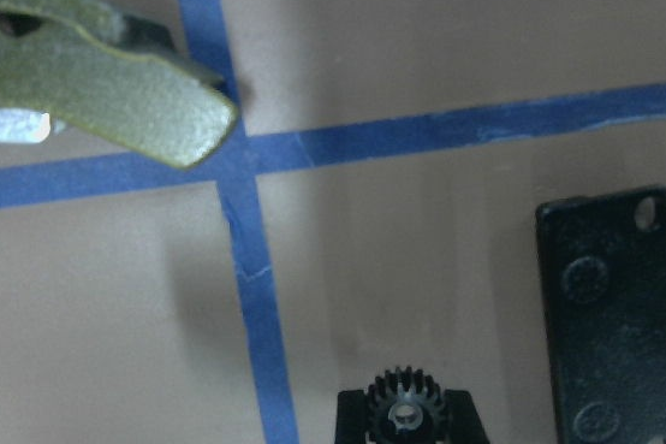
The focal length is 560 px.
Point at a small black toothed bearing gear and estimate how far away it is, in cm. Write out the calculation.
Pixel: (406, 403)
Edge pixels: (368, 412), (446, 412)
Size in pixels = 446 - 368 = 78 px
True size ~ 2.0 cm
Depth = focal length * true size / size in pixels = 560 * 2.0 / 78 = 14.4 cm
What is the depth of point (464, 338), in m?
0.164
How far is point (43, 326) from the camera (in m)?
0.151
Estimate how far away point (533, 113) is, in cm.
14.8
